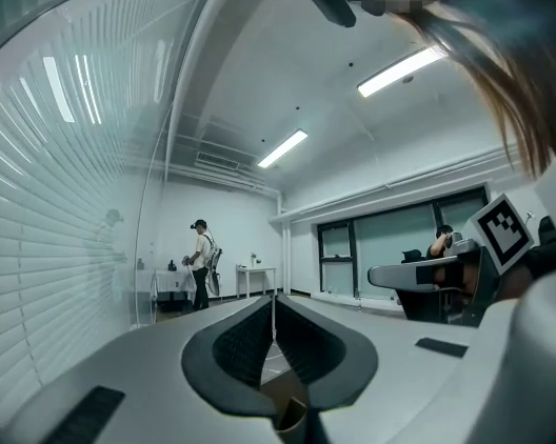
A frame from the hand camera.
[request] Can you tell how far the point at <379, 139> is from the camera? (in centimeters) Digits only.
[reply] 267.1
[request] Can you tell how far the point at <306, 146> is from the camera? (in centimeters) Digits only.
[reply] 344.2
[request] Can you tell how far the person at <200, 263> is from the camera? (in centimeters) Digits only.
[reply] 255.0
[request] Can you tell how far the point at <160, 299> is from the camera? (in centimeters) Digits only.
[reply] 249.1
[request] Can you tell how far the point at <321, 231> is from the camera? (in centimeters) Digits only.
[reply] 412.9
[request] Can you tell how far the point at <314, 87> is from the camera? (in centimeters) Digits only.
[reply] 200.6
